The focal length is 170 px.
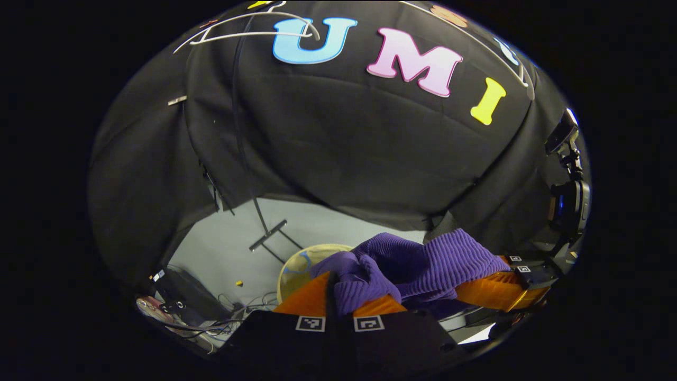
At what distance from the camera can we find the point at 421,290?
0.339 ft

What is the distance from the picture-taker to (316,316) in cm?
7.0

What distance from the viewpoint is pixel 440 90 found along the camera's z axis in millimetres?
448

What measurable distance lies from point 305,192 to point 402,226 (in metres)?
0.70

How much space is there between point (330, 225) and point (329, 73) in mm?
928

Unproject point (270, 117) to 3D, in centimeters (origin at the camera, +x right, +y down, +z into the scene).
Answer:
(-31.6, -40.3, 66.6)

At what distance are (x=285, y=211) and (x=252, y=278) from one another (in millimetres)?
544

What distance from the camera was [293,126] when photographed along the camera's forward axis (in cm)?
70.2

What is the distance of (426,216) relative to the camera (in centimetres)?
106.3

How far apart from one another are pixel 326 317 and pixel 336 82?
0.73 meters

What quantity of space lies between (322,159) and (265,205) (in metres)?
0.59

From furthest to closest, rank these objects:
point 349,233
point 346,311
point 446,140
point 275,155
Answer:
point 349,233, point 275,155, point 446,140, point 346,311

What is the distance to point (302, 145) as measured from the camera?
2.572ft

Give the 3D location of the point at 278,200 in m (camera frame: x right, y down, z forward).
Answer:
(-0.424, 0.057, 1.151)

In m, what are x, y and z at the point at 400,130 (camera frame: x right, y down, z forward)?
(0.263, -0.307, 0.643)

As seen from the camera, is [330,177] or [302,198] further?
[302,198]

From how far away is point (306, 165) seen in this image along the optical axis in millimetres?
885

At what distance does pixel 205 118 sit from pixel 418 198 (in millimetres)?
1330

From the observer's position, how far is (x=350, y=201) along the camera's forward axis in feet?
3.50

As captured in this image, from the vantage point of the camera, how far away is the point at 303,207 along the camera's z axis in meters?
1.12

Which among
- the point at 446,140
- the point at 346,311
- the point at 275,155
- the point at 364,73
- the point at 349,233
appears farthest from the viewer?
the point at 349,233

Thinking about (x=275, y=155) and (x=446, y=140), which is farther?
(x=275, y=155)

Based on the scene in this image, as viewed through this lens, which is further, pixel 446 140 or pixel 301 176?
pixel 301 176
